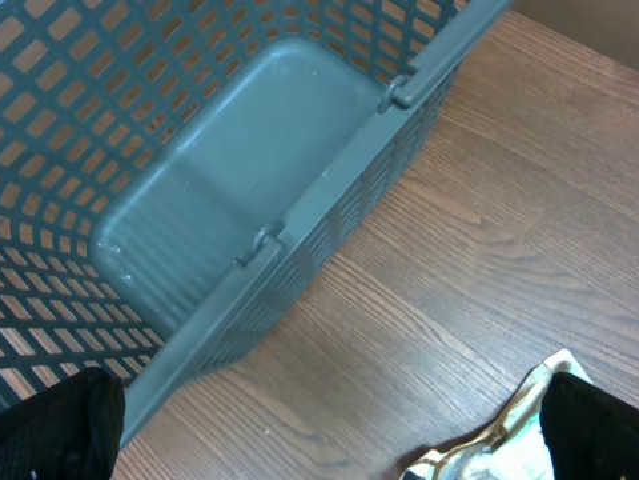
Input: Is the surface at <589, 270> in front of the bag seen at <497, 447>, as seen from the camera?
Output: No.
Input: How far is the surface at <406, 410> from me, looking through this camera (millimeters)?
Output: 429 mm.
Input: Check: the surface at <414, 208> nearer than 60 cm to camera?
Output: Yes.
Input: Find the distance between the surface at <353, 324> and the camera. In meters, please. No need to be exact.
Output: 0.46 m.
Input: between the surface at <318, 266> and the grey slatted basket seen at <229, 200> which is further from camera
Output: The grey slatted basket seen at <229, 200>.
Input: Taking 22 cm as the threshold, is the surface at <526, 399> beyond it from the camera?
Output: Yes.
